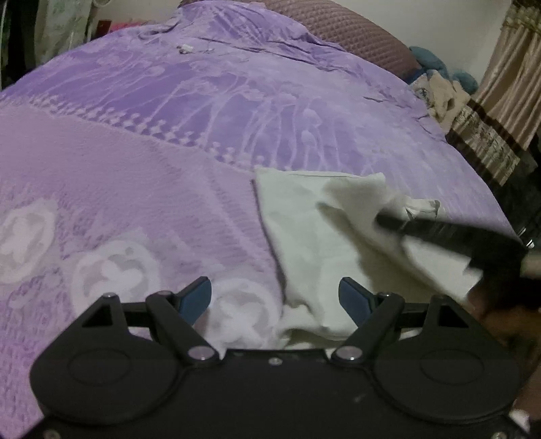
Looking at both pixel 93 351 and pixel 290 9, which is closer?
pixel 93 351

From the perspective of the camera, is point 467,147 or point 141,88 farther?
point 467,147

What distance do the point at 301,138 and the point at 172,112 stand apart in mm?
199

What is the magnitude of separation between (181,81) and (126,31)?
49.8 centimetres

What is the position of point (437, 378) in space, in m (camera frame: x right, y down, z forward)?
(0.040, 0.039, 0.044)

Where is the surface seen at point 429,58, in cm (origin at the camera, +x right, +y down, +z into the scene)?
(130.1, -139.1, 150.9)

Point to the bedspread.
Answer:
[169, 135]

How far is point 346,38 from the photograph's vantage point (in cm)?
132.7

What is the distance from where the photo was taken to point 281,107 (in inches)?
17.82

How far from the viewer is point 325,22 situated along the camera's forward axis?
1.269 m

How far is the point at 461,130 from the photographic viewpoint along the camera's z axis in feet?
4.639

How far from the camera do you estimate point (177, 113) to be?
285 mm

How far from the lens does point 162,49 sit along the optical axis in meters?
0.525

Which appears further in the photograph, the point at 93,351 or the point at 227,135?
the point at 227,135

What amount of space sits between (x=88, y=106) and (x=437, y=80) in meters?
2.237

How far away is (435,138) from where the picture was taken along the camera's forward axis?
1.096 meters

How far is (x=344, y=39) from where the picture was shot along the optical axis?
4.348ft

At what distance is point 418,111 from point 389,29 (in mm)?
883
